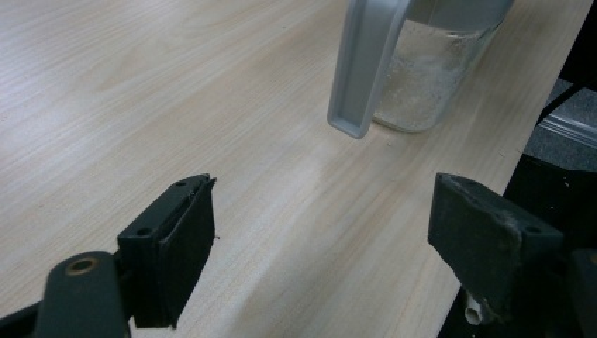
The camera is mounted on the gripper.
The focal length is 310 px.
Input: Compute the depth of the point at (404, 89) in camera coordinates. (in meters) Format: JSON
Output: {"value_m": 0.163}
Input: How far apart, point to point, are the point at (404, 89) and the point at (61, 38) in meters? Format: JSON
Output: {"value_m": 0.260}
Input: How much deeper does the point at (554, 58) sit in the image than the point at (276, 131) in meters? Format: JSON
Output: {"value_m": 0.051}
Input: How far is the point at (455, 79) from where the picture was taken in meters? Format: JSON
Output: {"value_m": 0.159}
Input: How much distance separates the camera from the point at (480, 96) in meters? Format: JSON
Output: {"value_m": 0.210}
